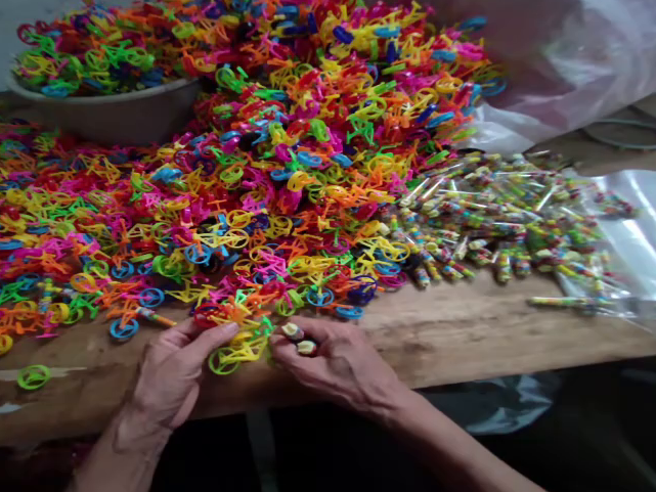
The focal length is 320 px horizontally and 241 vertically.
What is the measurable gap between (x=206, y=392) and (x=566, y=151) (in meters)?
0.724

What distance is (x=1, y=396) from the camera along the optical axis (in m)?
0.262

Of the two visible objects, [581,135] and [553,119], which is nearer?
[553,119]

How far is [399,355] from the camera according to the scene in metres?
0.362

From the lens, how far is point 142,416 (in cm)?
19.5

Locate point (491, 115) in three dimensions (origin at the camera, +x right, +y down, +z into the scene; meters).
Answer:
(0.207, -0.232, 0.496)

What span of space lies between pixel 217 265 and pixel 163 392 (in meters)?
0.193

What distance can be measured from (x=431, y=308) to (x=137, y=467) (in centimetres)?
33.9

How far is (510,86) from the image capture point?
19.72 inches

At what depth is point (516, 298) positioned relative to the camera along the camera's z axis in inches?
16.88

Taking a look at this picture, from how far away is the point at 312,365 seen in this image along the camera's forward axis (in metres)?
0.249

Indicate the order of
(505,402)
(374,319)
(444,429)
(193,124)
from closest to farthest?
1. (444,429)
2. (374,319)
3. (193,124)
4. (505,402)

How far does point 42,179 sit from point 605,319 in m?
0.762

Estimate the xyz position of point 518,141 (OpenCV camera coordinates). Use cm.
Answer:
(24.6, -18.8, 51.0)

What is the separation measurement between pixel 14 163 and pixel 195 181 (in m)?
0.356

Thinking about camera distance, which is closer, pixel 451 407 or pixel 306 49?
pixel 306 49

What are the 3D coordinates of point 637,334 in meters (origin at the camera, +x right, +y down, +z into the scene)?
(0.318, 0.127, 0.420)

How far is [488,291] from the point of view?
0.432 metres

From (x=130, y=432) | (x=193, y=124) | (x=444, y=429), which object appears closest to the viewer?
(x=130, y=432)

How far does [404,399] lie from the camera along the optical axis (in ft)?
0.817

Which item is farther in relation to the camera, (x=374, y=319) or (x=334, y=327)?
(x=374, y=319)

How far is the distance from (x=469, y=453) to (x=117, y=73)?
0.640 metres

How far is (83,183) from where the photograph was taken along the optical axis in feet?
1.376
